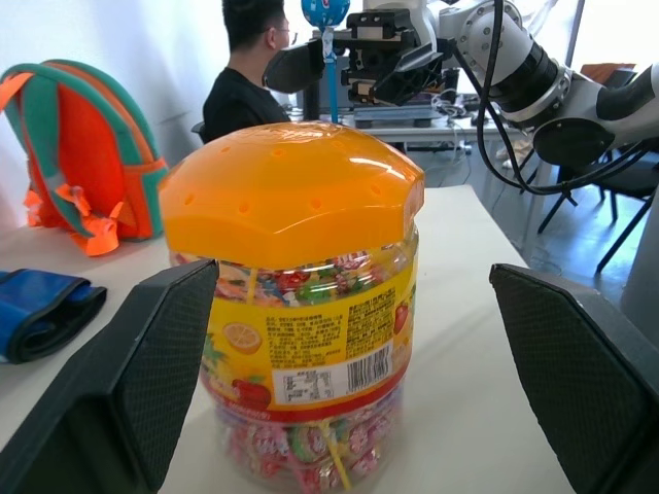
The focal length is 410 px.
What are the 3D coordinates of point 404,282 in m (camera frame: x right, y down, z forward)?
(0.034, 0.016, 0.186)

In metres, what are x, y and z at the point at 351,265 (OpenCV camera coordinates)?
(0.009, 0.007, 0.169)

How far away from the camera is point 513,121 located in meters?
0.38

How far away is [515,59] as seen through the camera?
1.052 ft

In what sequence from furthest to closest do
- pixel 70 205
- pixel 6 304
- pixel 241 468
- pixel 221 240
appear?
1. pixel 70 205
2. pixel 6 304
3. pixel 241 468
4. pixel 221 240

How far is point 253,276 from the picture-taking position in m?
0.17

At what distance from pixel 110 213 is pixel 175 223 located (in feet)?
1.42

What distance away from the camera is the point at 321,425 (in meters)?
0.20

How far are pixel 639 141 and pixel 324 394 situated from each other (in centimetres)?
35.2

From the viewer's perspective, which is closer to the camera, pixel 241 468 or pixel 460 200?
pixel 241 468

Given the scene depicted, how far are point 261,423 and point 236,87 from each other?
0.99 m

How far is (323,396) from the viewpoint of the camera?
0.628 ft

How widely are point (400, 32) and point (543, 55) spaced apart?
0.468 ft

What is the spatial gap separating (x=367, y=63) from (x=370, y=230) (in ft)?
0.56

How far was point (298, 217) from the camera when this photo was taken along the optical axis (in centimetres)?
15.6

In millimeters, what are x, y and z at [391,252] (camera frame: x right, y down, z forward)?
(27, 2, 177)

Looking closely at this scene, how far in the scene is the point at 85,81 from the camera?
1.592ft

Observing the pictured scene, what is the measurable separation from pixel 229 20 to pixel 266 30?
97 mm

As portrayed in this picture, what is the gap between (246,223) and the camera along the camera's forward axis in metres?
0.16

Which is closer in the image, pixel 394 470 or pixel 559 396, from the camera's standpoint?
pixel 559 396

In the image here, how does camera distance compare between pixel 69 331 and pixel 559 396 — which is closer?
pixel 559 396

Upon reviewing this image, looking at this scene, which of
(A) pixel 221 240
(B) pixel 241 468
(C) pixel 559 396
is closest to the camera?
(C) pixel 559 396

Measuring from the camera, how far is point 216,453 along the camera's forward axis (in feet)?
0.88
